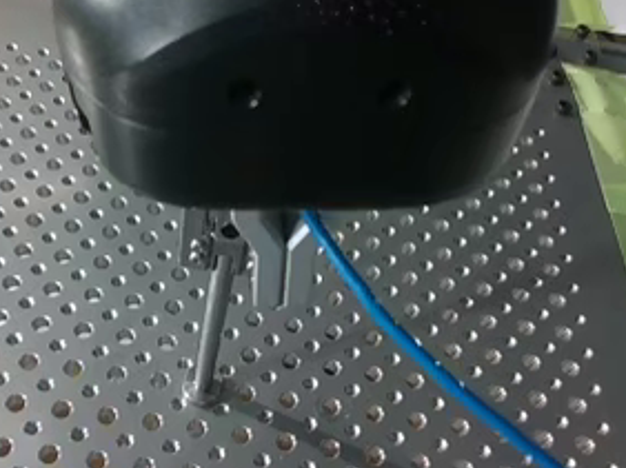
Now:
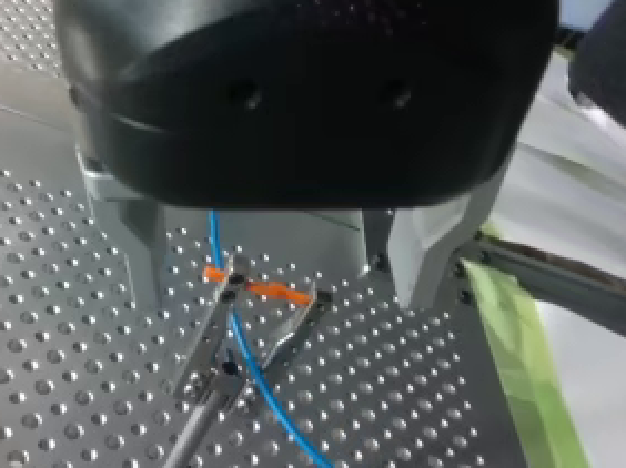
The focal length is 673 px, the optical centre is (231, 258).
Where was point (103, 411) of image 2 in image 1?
[161, 279]
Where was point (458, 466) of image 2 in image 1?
[548, 296]
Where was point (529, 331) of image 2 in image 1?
out of view
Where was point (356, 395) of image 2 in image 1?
[430, 235]
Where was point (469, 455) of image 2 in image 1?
[562, 283]
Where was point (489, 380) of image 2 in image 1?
[590, 199]
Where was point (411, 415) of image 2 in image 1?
[495, 248]
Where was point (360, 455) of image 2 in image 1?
[433, 296]
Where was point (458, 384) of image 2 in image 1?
[552, 208]
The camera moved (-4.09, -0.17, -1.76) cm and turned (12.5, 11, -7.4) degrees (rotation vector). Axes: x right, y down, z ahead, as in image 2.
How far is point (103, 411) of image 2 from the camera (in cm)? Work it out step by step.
In image 1: (161, 279)
Lens distortion: small
With the camera's turn undone = (161, 279) rotated by (-12.5, -11, 7.4) degrees = (9, 415)
Disparity in x = 9 - 103 = -94 px
Pixels from centre = 9 - 231 = -222 px
Depth = (focal length * move right - pixels from centre * move ahead) / disparity = (673 * (-4.09) - (-222) * (-1.76)) / (-94) = (-2752.57 - 390.72) / (-94) = -3143.29 / (-94) = 33.4 cm
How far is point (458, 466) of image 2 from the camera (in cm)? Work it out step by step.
In image 1: (548, 296)
Lens distortion: small
With the camera's turn undone = (548, 296) rotated by (-12.5, -11, 7.4) degrees = (395, 472)
Disparity in x = 395 - 458 = -63 px
Pixels from centre = 395 - 231 = 164 px
Depth = (focal length * move right - pixels from centre * move ahead) / disparity = (673 * (-4.09) - 164 * (-1.76)) / (-63) = (-2752.57 - (-288.64)) / (-63) = -2463.93 / (-63) = 39.1 cm
